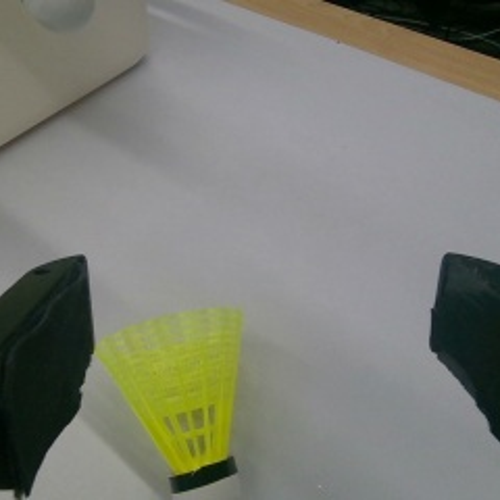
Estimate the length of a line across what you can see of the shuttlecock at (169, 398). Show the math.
Real size ~ 5.7 cm
Opposite edges: (169, 315), (169, 465)
Apparent size = 465 - 315 = 150 px
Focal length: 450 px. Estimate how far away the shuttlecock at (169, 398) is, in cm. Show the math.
Distance = focal length * real size / apparent size = 450 * 5.7 / 150 = 17.1 cm
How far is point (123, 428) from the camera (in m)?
0.20
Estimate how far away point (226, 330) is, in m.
0.18
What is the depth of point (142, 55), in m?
0.37
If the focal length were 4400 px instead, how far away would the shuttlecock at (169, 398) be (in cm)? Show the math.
Distance = focal length * real size / apparent size = 4400 * 5.7 / 150 = 167.2 cm
